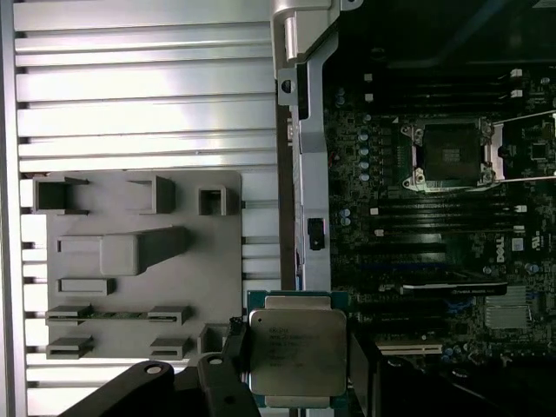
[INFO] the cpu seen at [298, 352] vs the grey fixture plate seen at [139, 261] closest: the cpu
